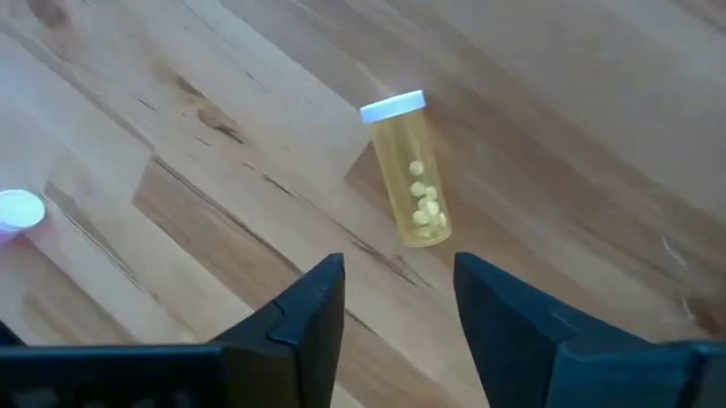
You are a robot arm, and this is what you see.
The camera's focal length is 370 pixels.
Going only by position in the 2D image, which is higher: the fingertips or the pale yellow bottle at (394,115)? The pale yellow bottle at (394,115) is higher in the 2D image.
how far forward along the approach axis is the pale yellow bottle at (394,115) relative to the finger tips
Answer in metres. 0.070 m or so.
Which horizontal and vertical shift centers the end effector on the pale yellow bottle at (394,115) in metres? About 0.000 m to the left and 0.036 m up.
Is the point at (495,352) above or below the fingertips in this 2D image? In the 2D image, the point at (495,352) is below the fingertips.
